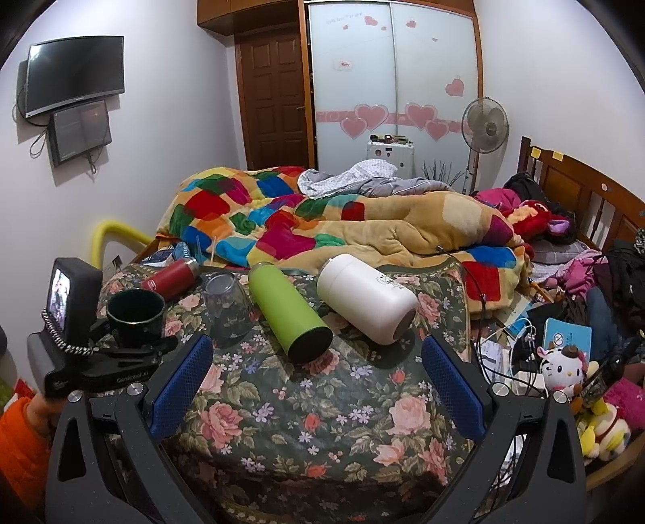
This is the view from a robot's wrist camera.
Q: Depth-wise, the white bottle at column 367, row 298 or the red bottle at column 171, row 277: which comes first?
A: the white bottle
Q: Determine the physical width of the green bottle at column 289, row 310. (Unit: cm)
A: ~6.1 centimeters
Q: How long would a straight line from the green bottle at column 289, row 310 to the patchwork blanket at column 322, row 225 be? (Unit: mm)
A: ~501 millimeters
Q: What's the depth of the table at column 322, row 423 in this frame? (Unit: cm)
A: ~24.5 centimeters
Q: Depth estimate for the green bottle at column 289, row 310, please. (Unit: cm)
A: ~31.4 centimeters
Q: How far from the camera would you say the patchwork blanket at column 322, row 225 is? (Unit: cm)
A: ~77.6 centimeters
